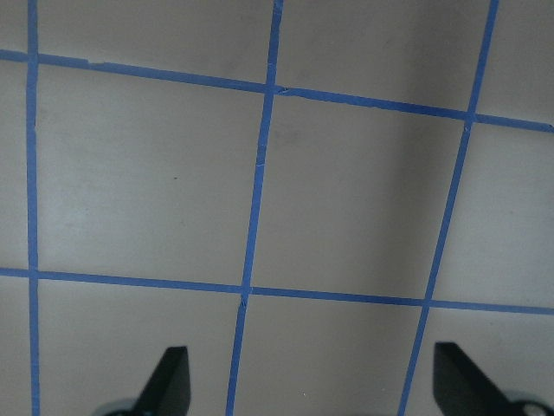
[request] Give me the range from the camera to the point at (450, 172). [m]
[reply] approximately 0.49 m
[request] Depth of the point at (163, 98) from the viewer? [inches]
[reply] approximately 17 in
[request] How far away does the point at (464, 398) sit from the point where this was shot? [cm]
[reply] approximately 12 cm
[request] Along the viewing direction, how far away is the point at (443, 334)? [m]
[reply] approximately 0.54 m
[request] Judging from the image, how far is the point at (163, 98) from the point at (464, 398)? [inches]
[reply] approximately 16 in
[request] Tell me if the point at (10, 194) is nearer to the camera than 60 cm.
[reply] yes
